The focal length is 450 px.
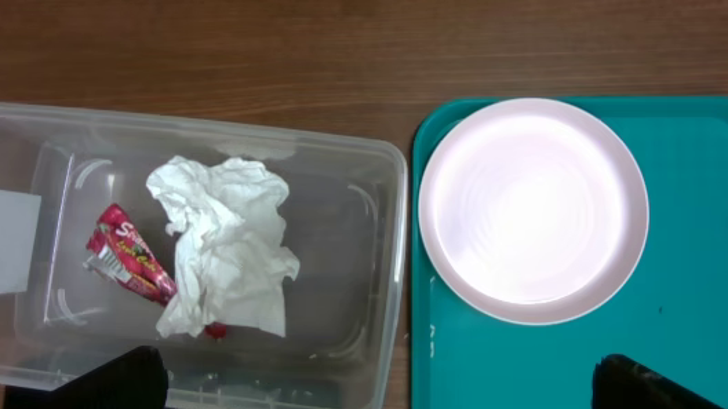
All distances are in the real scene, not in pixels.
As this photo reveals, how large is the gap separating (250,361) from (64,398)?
1.087ft

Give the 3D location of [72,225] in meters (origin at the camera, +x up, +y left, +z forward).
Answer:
(-0.018, 0.257, 0.403)

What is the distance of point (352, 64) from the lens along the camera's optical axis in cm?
41.1

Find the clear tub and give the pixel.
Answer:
(381,281)

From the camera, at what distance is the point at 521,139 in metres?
0.384

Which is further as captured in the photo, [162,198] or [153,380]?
[162,198]

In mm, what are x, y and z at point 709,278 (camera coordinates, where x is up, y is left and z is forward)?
(-63, -292, 361)

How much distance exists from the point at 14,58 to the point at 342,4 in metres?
0.317

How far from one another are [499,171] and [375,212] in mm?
113

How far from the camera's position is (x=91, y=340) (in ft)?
1.277

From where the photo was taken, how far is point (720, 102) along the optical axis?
0.368 metres

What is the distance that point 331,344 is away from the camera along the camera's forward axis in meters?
0.379

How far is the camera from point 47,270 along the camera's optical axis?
1.285 ft

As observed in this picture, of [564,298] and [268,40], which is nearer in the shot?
[564,298]

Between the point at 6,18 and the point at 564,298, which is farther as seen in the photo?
the point at 6,18

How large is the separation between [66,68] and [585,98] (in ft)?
1.562

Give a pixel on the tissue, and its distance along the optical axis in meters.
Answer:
(221, 245), 0.330 meters

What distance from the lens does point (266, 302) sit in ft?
1.194

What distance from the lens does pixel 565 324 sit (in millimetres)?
367
